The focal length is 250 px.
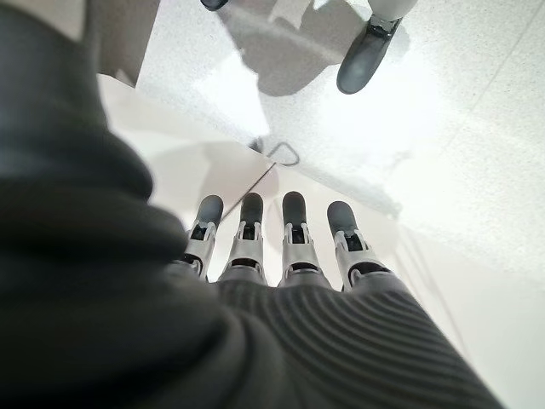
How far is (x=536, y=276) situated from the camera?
1.657 ft

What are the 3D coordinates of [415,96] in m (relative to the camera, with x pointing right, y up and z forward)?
(0.314, 0.211, 0.479)

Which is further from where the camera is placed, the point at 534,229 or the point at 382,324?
the point at 534,229

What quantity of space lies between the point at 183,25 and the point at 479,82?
59.3 centimetres

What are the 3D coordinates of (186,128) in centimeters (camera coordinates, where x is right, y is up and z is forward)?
(-10.9, 13.3, 42.4)

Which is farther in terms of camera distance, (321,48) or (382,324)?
(321,48)

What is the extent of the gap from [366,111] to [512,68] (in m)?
0.248

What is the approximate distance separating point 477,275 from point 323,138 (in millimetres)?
354

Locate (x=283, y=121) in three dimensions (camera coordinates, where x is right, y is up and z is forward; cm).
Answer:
(7.3, 18.8, 55.2)

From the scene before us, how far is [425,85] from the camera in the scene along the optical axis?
0.470 metres

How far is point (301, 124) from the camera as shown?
0.545 metres

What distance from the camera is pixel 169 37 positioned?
55.6cm

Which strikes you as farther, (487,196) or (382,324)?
(487,196)

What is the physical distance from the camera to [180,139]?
1.199ft

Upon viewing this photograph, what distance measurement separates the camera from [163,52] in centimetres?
56.9

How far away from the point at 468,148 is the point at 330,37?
339 millimetres

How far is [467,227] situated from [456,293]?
0.318 m

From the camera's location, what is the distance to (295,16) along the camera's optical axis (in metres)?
0.479

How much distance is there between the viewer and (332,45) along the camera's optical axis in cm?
47.8

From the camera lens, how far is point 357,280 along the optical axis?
8.3 cm

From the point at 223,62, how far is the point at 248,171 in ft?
1.037
